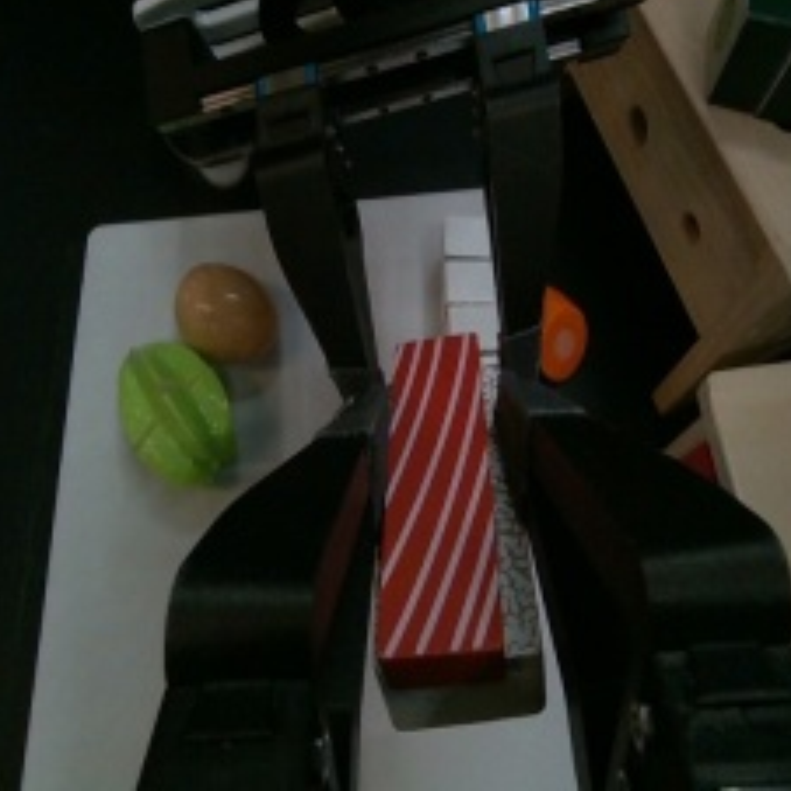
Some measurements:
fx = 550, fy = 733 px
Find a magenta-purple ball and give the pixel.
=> No magenta-purple ball in view
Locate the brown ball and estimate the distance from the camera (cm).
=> (222, 313), 30.6 cm
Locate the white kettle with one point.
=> No white kettle visible
